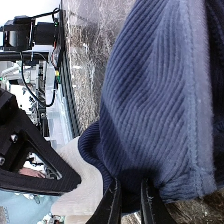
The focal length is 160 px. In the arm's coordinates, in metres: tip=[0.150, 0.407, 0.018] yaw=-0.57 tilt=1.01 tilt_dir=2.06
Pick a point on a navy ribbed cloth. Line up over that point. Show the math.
Navy ribbed cloth: pixel (172, 94)
Going straight down, the gripper lands at: (131, 192)
Gap right in the picture: about 0.039 m
Gap up in the picture: about 0.059 m
Picture right, in the arm's axes = (cos(yaw), sin(yaw)) = (cos(-0.57), sin(-0.57)) = (0.842, -0.540)
Picture up, in the arm's axes = (-sin(yaw), cos(yaw)) = (0.540, 0.842)
Move = gap right * picture right + gap up * picture up = 0.039 * (0.842, -0.540) + 0.059 * (0.540, 0.842) = (0.065, 0.029) m
Target = tip + move = (0.150, 0.407) + (0.065, 0.029) = (0.215, 0.436) m
Length of the move = sqrt(0.065^2 + 0.029^2) = 0.071 m
Lined up to begin with (within 0.02 m)? 0.071 >= 0.02, so no
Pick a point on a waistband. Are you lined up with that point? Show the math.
Waistband: pixel (81, 186)
Going straight down, the gripper lands at: (131, 192)
Gap right in the picture: about -0.036 m
Gap up in the picture: about -0.007 m, after correcting for the viewing angle (in raw pixels, the point is above the landing spot)
Picture right, in the arm's axes = (cos(yaw), sin(yaw)) = (cos(-0.57), sin(-0.57)) = (0.842, -0.540)
Picture up, in the arm's axes = (-sin(yaw), cos(yaw)) = (0.540, 0.842)
Move = gap right * picture right + gap up * picture up = -0.036 * (0.842, -0.540) + (-0.007) * (0.540, 0.842) = (-0.034, 0.014) m
Target = tip + move = (0.150, 0.407) + (-0.034, 0.014) = (0.116, 0.421) m
Length of the move = sqrt((-0.034)^2 + 0.014^2) = 0.037 m
Lined up (within 0.02 m)? 0.037 >= 0.02, so no
